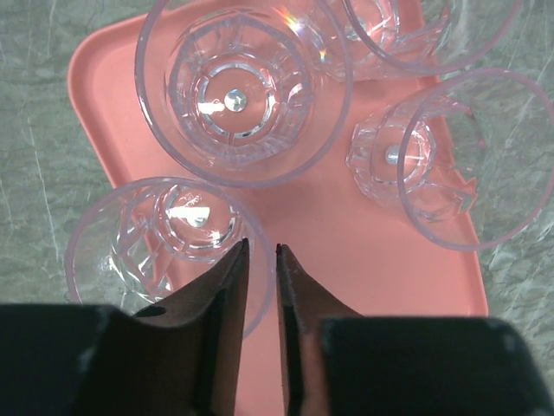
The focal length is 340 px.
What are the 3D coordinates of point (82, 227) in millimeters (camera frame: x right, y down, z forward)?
(-124, 11, 216)

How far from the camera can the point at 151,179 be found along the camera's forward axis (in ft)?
0.699

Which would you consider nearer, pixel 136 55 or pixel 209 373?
pixel 209 373

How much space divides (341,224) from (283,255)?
0.419ft

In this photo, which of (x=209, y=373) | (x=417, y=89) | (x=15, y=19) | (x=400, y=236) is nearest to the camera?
(x=209, y=373)

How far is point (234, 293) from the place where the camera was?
0.100 m

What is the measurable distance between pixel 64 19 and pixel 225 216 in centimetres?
14.8

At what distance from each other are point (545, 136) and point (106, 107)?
32.0cm

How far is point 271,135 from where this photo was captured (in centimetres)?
22.0

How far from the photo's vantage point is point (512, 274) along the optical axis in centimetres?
28.5

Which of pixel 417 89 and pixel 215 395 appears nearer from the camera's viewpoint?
pixel 215 395

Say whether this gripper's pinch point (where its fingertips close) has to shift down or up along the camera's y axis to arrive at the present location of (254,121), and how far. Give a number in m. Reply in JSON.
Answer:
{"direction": "up", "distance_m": 0.074}

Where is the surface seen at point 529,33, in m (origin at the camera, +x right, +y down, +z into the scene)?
(0.183, -0.127, 0.242)

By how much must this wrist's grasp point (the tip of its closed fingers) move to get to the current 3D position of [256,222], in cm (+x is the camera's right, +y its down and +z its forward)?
(-0.7, -0.9, 8.2)

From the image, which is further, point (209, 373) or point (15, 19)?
point (15, 19)

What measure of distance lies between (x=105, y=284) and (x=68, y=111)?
4.40 inches

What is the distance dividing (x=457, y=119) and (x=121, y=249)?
0.253 meters

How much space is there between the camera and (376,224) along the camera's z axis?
0.250 m

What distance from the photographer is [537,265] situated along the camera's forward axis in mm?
288

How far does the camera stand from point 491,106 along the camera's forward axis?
249 millimetres

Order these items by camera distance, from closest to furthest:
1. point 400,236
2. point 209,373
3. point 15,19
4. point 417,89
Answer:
point 209,373 → point 15,19 → point 417,89 → point 400,236

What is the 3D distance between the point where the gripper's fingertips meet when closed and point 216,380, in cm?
7.8

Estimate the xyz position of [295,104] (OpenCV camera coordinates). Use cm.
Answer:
(1.3, -6.8, 21.7)

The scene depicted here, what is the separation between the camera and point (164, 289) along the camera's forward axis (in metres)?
0.232

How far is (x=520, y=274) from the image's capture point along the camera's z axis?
0.287 metres

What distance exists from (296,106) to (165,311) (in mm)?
172

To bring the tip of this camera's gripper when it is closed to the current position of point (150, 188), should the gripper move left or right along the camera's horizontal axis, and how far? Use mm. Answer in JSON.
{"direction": "left", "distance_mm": 74}
